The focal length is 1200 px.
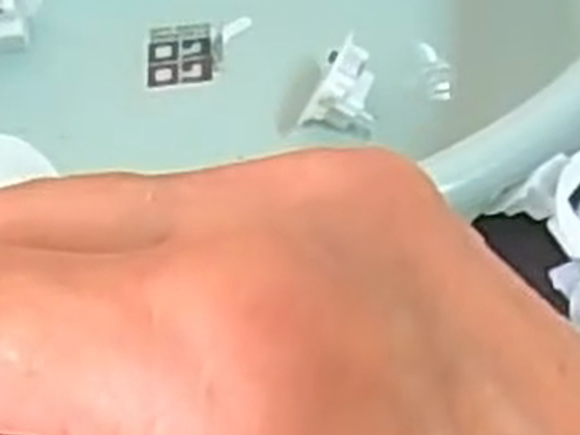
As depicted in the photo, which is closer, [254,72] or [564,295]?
[564,295]

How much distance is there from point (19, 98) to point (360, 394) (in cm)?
30.7

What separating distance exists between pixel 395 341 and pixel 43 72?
30.9 centimetres

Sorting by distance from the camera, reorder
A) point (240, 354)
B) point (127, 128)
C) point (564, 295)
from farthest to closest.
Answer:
point (127, 128), point (564, 295), point (240, 354)

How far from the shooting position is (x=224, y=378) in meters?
0.114

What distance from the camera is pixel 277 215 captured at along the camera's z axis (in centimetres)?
12.6

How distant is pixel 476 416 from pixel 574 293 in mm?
223

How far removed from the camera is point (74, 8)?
1.400 ft

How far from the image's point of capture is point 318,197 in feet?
0.425

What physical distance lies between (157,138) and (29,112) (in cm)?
4.5

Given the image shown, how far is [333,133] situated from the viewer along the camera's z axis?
0.382 m

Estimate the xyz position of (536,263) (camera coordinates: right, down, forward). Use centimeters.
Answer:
(7.2, 1.3, 35.1)

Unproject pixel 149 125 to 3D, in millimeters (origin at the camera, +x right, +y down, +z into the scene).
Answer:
(-46, -30, 394)

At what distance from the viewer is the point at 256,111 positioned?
391mm

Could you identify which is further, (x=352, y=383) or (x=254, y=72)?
(x=254, y=72)

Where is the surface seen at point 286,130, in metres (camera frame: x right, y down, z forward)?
(-0.001, -0.028, 0.386)

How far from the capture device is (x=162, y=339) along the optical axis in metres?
0.117

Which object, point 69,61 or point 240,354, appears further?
point 69,61

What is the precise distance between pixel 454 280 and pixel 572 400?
1.9cm

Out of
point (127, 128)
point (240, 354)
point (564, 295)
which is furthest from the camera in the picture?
point (127, 128)

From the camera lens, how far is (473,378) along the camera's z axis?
0.413ft

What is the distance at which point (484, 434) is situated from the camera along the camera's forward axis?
0.124 metres
